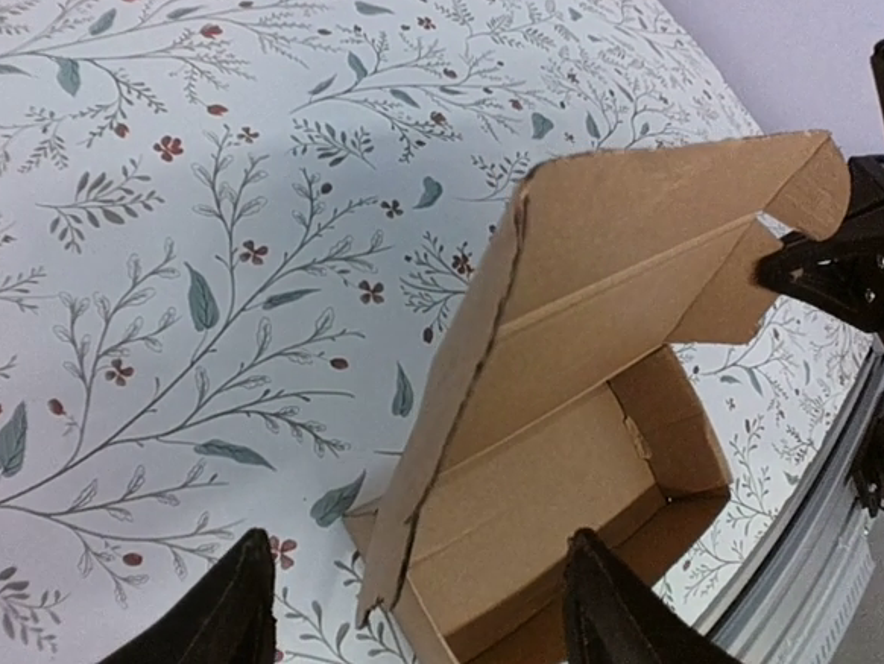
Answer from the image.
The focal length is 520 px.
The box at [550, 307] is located 6.7 centimeters from the end effector's fingertips.
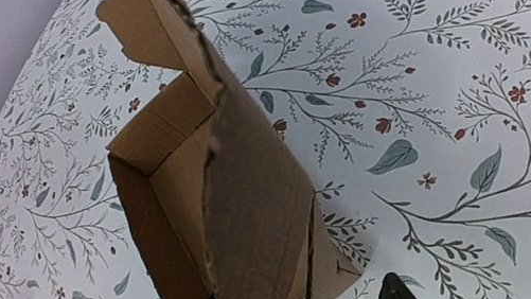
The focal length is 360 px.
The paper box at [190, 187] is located 19.6 centimeters from the end effector's fingertips.
